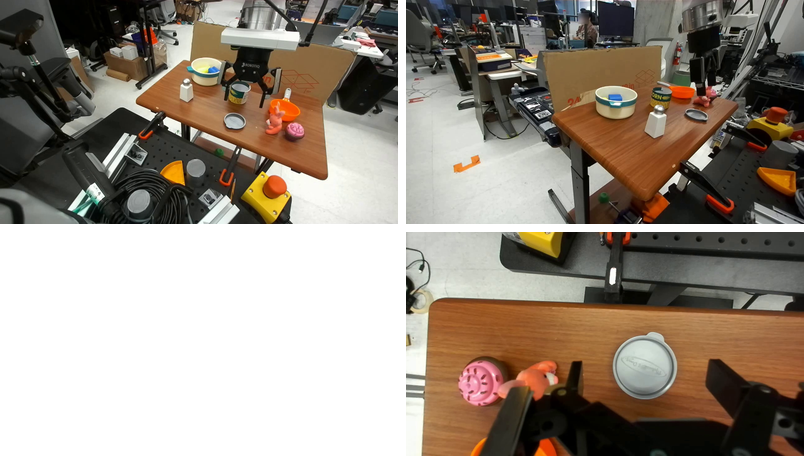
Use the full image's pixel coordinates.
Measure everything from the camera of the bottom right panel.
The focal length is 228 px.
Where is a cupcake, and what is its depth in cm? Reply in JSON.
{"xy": [481, 383], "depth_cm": 21.6}
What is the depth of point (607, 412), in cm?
9.2
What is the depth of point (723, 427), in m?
0.09
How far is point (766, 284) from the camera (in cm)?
28.5
